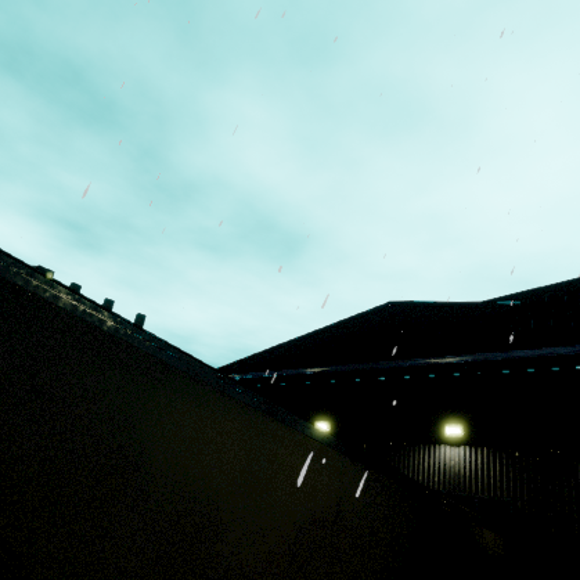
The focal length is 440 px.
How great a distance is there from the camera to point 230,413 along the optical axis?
5.46 meters

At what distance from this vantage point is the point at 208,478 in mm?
5013

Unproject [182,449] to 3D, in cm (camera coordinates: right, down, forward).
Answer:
(-125, 184, 482)

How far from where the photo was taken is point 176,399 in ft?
16.1

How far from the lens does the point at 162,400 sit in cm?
476

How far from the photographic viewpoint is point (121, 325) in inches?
181

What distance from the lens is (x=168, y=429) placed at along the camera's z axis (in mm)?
4740

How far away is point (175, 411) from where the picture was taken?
15.9 ft

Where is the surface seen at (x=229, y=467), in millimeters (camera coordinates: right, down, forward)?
(-786, 2226, 5275)

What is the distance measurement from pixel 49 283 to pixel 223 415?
255 cm

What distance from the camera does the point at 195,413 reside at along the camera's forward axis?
5.06 m

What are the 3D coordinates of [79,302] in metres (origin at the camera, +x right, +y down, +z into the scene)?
(-2.15, 0.16, 4.31)

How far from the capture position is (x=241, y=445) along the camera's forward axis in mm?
5499

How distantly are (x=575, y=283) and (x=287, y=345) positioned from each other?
11.0m
